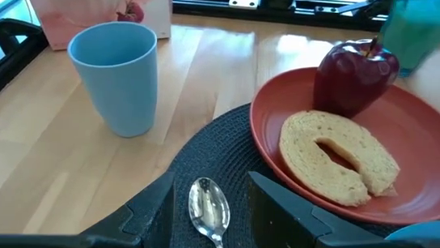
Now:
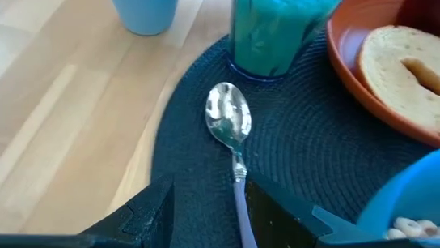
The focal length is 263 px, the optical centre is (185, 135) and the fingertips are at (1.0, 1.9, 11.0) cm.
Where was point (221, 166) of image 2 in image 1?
out of view
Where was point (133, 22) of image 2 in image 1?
[118, 125]
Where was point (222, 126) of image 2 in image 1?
[204, 222]
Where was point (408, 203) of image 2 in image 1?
out of view
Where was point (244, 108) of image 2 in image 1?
[222, 202]
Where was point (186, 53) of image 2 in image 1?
[167, 149]
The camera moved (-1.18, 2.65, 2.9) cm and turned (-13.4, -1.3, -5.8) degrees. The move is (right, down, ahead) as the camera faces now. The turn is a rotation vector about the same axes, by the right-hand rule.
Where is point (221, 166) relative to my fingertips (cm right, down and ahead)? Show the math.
Match in image 1: out of view, so can't triangulate
Estimated depth ~ 19.4 cm
Right of the camera = (x - centre x) * depth / focal length = (221 - 185) * 19.4 / 263 = 2.7 cm
Down from the camera = (y - centre y) * depth / focal length = (166 - 135) * 19.4 / 263 = 2.3 cm
From the fingertips = (right, down, depth) - fingertips = (2.7, 2.3, 19.4) - (1.0, 1.9, 11.0) = (1.7, 0.4, 8.4) cm
Between the fingers? no
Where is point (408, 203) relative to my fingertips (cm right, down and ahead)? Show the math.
Match in image 1: out of view, so can't triangulate
Estimated depth ~ 15.2 cm
Right of the camera ~ 13.1 cm
Down from the camera ~ 4.0 cm
From the fingertips = (right, down, depth) - fingertips = (13.1, 4.0, 15.2) - (1.0, 1.9, 11.0) = (12.1, 2.1, 4.2) cm
Between the fingers? no
